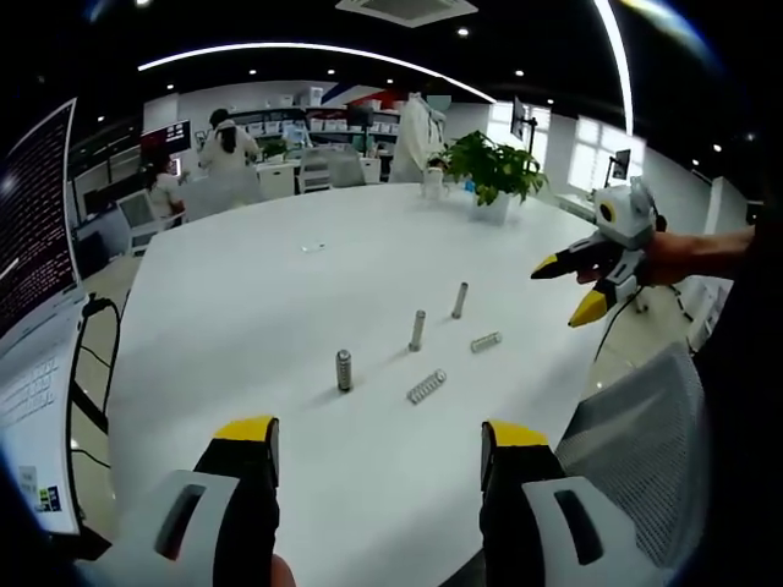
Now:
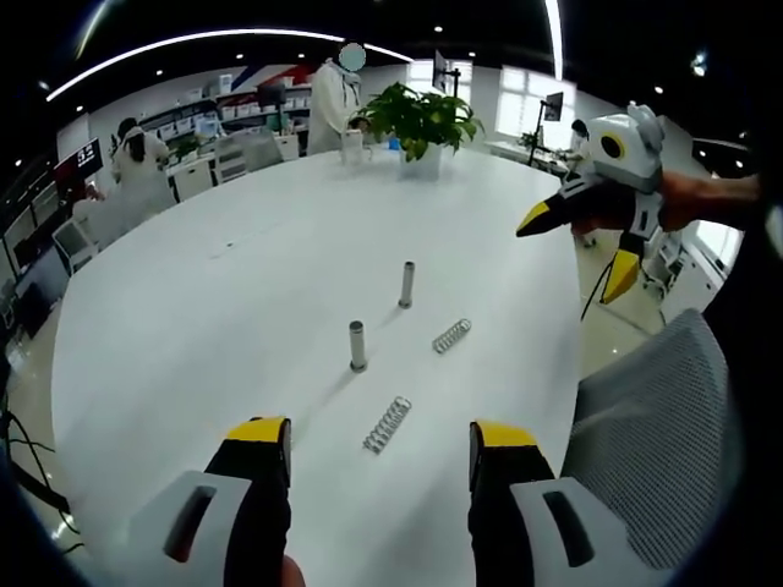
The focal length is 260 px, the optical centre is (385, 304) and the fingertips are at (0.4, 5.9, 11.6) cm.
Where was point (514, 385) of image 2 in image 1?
[524, 386]
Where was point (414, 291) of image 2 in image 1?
[464, 306]
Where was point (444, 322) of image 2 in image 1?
[483, 331]
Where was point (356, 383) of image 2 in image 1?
[409, 358]
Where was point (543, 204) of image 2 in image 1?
[554, 256]
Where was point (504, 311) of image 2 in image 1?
[530, 334]
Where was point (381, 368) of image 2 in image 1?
[429, 353]
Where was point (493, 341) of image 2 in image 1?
[516, 353]
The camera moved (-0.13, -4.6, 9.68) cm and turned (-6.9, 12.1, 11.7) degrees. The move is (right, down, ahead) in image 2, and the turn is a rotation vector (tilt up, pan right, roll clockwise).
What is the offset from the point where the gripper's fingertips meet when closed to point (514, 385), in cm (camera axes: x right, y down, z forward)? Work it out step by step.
Match in image 1: (524, 386)
Lens distortion: large, but it has little effect on this depth
With the camera's turn undone = (524, 386) rotated by (6.9, -12.1, -11.7) degrees = (467, 326)
Disparity in y = 326 − 385 = -59 px
Pixels from centre = 326 − 304 = 22 px
Depth = (focal length × move down − pixels from centre × move ahead) / disparity = (260 × (-4.6) − 22 × 9.68) / (-59) = (-1196 − 212.96) / (-59) = -1408.96 / (-59) = 23.9 cm
Right of the camera ≈ 13.6 cm
Down from the camera ≈ 8.5 cm
Offset = (right, down, depth) − fingertips = (13.6, 8.5, 23.9) − (0.4, 5.9, 11.6) = (13.2, 2.6, 12.3) cm
Between the fingers? no
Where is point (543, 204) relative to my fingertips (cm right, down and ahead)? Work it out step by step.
Match in image 1: (554, 256)
Lens distortion: too large to triangulate
Depth by eye ≈ 22.1 cm
Right of the camera ≈ 16.7 cm
Down from the camera ≈ -10.5 cm
Offset = (right, down, depth) − fingertips = (16.7, -10.5, 22.1) − (0.4, 5.9, 11.6) = (16.3, -16.4, 10.5) cm
Between the fingers? no
